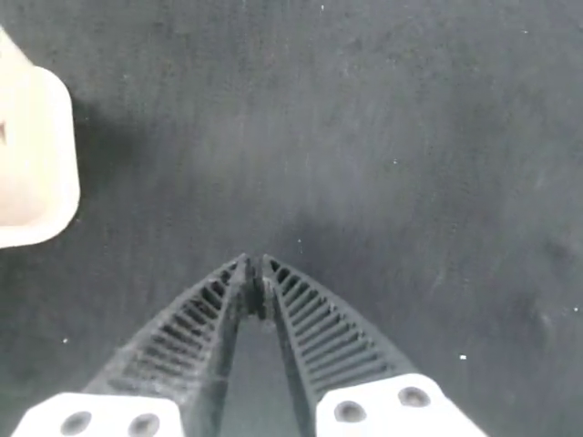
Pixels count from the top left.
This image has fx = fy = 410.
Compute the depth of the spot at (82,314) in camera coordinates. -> approx. 6.2 in
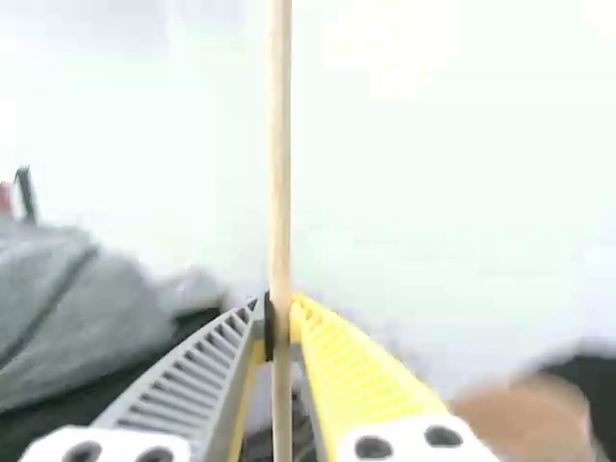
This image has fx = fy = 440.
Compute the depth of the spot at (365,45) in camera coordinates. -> approx. 32.4 in
